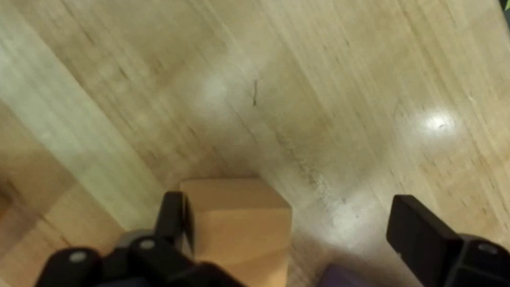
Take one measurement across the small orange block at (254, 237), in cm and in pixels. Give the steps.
Physical size: about 3.6 cm
Edge pixels: (194, 239), (289, 237)
Apparent size = sqrt((289 - 194)^2 + (239 - 237)^2) = 95 px
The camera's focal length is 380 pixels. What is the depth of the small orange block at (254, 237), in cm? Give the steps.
Depth = focal length * physical size / apparent size = 380 * 3.6 / 95 = 14.4 cm
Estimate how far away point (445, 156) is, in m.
0.193
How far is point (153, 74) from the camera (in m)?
0.153
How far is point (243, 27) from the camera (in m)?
0.155
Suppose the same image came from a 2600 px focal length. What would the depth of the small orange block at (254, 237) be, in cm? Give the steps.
Depth = focal length * physical size / apparent size = 2600 * 3.6 / 95 = 98.5 cm
